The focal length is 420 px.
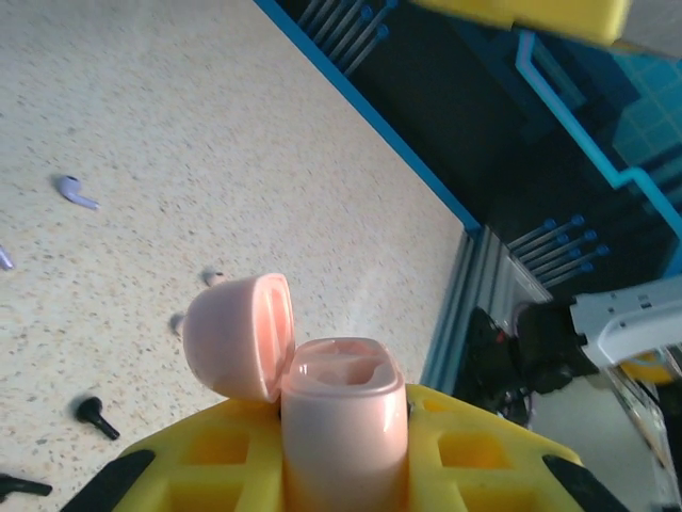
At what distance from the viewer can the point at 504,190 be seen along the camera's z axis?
0.713m

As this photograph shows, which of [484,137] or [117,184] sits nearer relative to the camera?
[117,184]

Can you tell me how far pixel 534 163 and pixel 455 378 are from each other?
38.2 cm

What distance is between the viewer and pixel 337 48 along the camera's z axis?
683mm

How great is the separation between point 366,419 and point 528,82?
66.8cm

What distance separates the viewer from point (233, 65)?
20.51 inches

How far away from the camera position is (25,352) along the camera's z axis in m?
0.261

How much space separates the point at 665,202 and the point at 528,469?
2.445 ft

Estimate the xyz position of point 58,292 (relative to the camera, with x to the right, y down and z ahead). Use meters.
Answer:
(-0.198, 0.026, 0.287)

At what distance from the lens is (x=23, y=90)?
0.338 metres

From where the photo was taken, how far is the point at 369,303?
476mm

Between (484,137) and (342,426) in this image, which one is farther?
(484,137)

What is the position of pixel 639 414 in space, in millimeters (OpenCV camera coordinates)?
(583, 310, 801)

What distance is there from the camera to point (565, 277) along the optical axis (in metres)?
0.764

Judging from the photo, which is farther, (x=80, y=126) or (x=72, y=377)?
(x=80, y=126)

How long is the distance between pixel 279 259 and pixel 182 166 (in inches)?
5.13

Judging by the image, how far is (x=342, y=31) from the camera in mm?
665

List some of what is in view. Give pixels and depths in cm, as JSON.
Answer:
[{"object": "pale pink charging case", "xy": [343, 428], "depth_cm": 6.3}]
